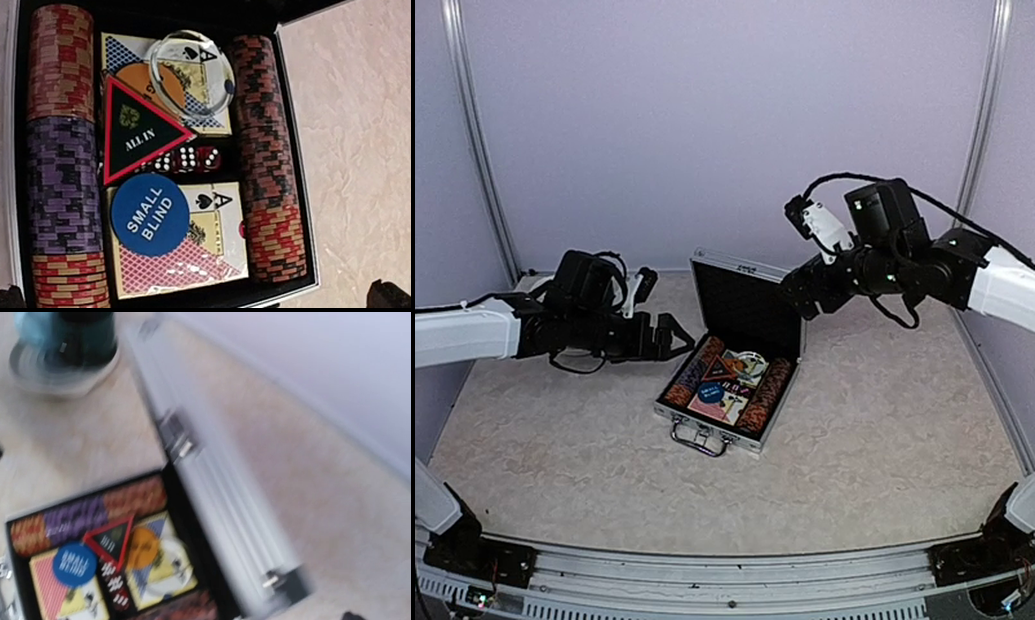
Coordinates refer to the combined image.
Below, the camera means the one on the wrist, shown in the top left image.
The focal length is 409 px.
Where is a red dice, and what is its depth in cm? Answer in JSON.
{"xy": [186, 162], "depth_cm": 25.9}
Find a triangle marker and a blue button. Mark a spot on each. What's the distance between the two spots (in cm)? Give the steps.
Triangle marker: pixel (136, 129), depth ≈ 22.9 cm
Blue button: pixel (150, 214), depth ≈ 22.7 cm
Difference in the image plane ≈ 4.9 cm
Depth difference = 22.9 - 22.7 = 0.2 cm
Total distance = √(difference in the image plane² + depth difference²) = √(4.9² + 0.2²) = 4.9 cm
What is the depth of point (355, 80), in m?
0.415
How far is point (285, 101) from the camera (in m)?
0.304
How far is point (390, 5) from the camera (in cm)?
52.3
